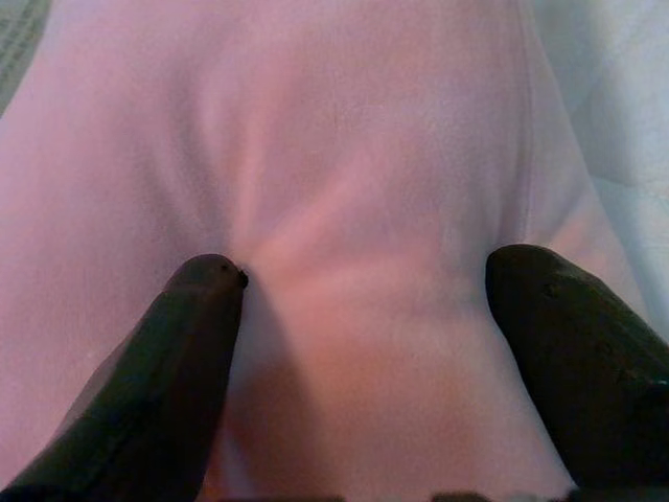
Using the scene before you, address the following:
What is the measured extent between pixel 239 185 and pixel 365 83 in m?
0.035

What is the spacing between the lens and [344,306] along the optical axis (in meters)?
0.085

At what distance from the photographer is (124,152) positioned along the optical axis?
0.094 metres

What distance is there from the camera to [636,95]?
0.159 m

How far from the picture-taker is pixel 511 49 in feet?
0.333

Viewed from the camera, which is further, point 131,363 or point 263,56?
point 263,56

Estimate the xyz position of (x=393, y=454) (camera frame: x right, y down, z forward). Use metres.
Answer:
(0.011, 0.037, 0.077)

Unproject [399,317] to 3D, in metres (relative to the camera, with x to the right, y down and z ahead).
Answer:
(0.013, 0.014, 0.083)

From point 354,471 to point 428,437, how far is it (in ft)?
0.048

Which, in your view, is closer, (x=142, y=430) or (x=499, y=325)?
(x=142, y=430)

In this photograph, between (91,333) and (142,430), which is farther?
(91,333)

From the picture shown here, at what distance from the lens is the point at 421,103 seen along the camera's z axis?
0.088 m

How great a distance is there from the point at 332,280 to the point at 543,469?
0.050m

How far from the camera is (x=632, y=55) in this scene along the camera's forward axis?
0.545 feet

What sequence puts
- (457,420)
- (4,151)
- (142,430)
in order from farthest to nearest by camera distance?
1. (4,151)
2. (457,420)
3. (142,430)

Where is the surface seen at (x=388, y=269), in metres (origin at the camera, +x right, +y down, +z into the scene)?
(0.011, 0.004, 0.085)

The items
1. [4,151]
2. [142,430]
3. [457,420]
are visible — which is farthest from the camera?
[4,151]

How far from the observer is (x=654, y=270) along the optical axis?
126 mm

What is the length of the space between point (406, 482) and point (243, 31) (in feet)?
0.319

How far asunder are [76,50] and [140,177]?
0.035 metres

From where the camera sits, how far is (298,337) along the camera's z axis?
8.7cm

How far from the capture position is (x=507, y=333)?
0.277 ft

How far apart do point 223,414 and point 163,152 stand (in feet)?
0.191
